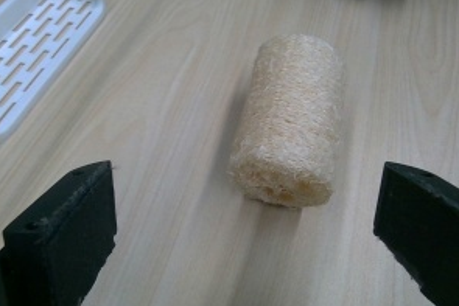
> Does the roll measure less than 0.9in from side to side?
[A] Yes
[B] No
B
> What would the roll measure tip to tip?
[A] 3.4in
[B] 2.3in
A
